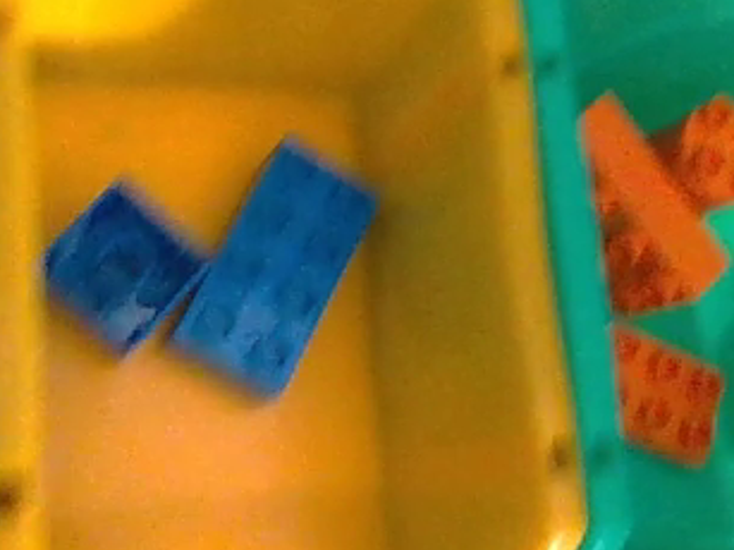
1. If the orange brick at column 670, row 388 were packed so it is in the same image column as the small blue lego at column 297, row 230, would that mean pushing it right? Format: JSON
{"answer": "no"}
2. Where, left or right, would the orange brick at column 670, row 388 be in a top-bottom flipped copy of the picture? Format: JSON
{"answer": "right"}
